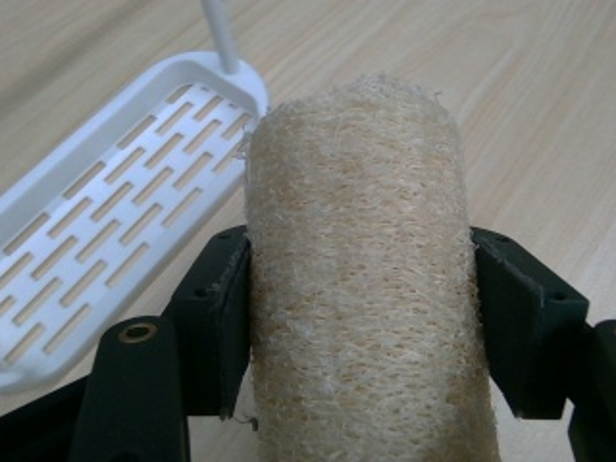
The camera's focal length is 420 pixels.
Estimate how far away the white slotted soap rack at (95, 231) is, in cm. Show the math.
True span ≈ 6.7 cm
Opposite edges: (36, 164), (141, 285)
Span in pixels = √((141 − 36)² + (285 − 164)²) = 160 px
Distance from the camera = focal length × true span / span in pixels = 420 × 6.7 / 160 = 17.6 cm
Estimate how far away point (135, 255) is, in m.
0.170
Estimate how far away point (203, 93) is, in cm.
20.1
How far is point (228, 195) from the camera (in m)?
0.181
